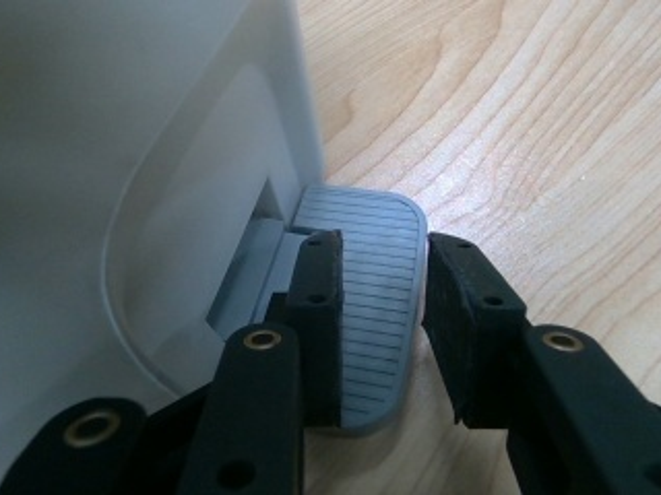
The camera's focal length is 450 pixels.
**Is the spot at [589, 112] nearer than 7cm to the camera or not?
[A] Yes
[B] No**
B

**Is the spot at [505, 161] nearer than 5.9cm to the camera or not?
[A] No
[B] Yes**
A

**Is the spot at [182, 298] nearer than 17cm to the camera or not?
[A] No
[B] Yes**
B

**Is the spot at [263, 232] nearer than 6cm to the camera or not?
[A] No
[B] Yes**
A

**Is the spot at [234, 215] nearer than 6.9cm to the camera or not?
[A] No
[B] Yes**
A

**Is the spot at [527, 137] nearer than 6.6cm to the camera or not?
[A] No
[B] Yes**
A

